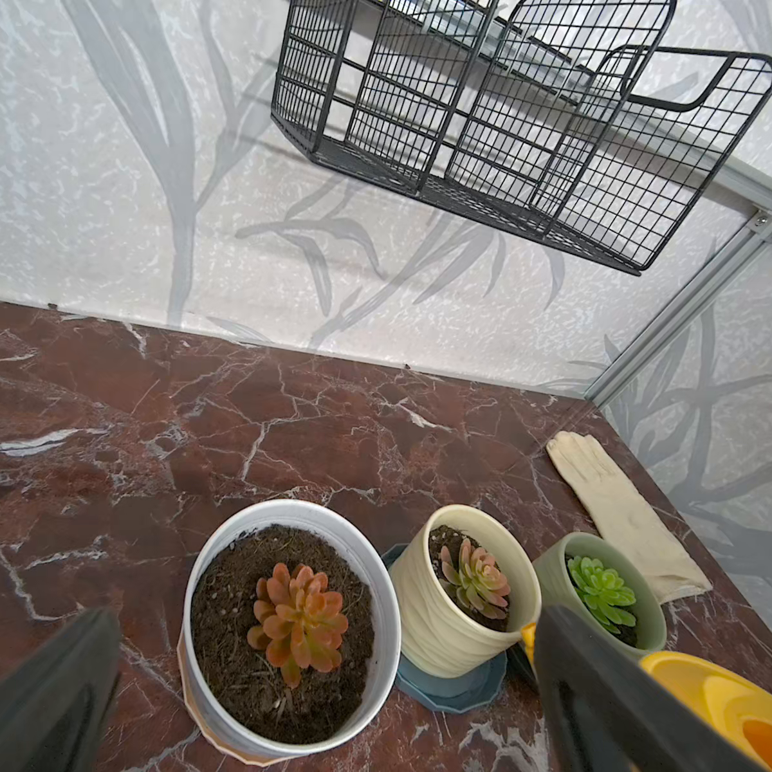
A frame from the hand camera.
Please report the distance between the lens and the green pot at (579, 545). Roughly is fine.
about 16 inches
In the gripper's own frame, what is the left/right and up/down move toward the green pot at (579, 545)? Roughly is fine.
10 inches to the right and 9 inches down
